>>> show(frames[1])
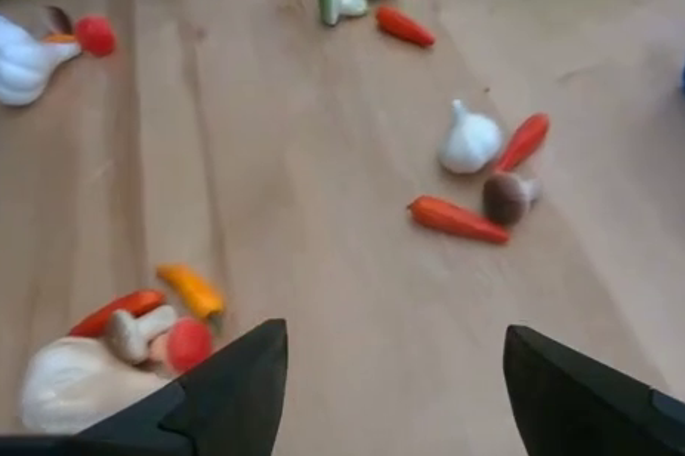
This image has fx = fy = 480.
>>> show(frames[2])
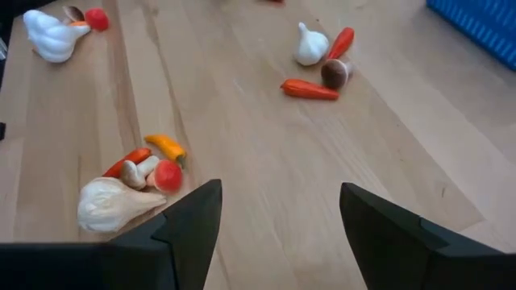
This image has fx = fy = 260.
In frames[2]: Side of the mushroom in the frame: left.
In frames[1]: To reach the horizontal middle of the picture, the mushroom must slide left.
